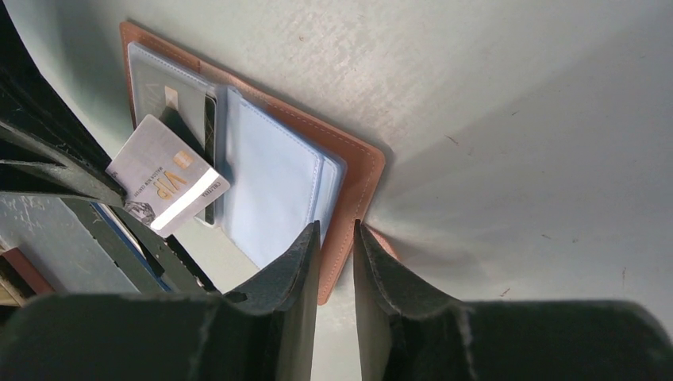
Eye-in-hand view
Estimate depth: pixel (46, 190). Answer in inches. About 8.0 inches
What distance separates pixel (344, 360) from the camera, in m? About 0.232 meters
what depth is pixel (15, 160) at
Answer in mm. About 186 millimeters
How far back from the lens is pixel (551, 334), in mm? About 31 millimeters
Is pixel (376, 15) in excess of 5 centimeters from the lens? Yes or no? Yes
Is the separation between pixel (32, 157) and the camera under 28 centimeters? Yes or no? Yes
